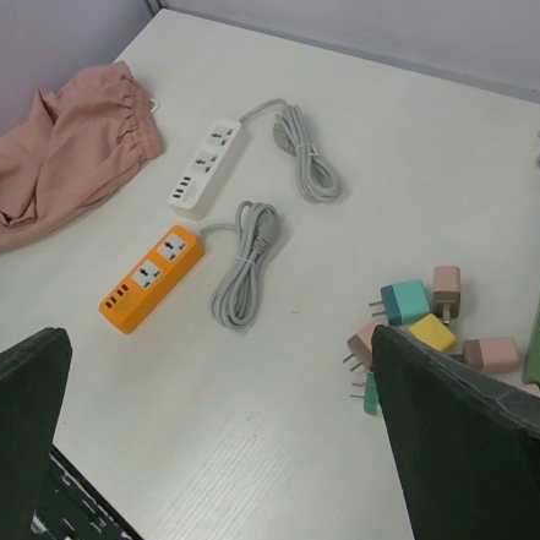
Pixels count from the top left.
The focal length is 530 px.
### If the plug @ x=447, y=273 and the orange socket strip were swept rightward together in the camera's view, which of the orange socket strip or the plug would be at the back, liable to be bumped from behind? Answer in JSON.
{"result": "the orange socket strip"}

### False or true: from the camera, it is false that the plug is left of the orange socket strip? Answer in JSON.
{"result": "true"}

